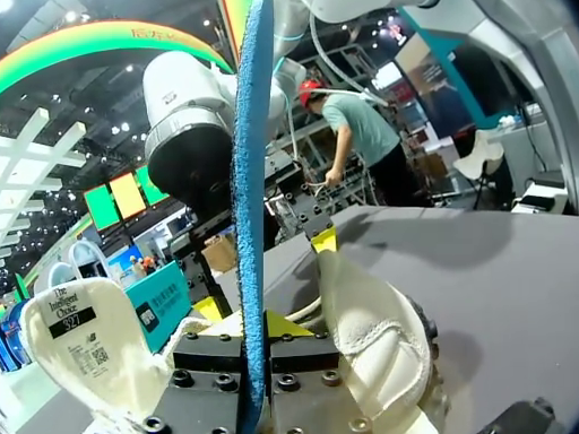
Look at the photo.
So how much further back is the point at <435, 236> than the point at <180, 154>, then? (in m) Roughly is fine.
0.16 m

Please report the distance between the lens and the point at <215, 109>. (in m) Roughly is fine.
0.22 m

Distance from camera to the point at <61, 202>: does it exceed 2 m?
yes

